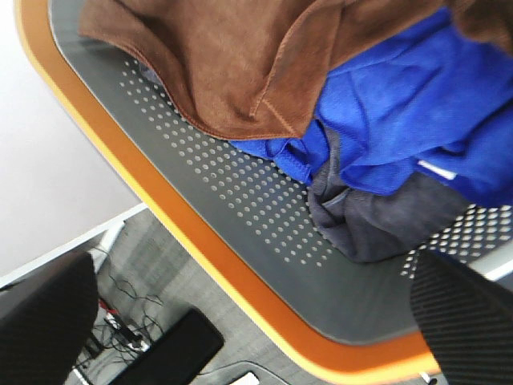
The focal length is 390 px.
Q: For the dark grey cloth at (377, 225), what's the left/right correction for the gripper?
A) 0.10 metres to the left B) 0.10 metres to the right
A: B
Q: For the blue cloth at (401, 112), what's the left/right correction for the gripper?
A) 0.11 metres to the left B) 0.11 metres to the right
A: B
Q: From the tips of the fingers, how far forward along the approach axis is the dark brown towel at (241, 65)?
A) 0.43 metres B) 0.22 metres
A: B
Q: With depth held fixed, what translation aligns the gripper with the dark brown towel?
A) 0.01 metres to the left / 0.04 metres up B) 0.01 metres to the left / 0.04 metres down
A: A
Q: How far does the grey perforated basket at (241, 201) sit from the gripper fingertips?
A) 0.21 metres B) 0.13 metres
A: A
